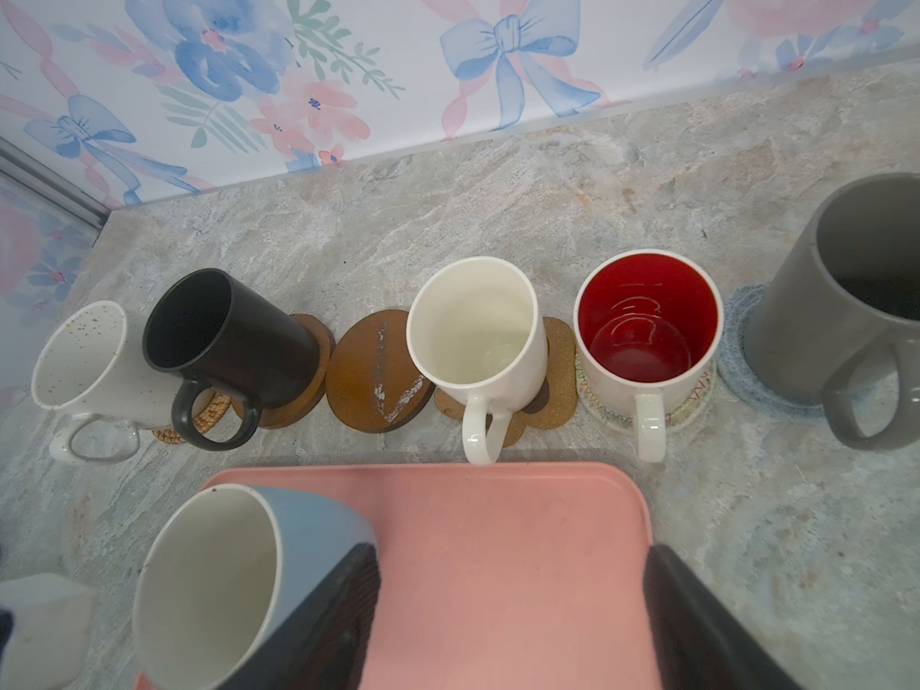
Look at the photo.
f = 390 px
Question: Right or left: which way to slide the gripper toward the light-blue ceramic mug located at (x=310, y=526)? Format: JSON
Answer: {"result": "left"}

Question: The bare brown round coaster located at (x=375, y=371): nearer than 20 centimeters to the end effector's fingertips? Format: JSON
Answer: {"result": false}

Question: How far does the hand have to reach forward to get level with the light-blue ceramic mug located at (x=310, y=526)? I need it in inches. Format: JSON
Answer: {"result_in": 3.3}

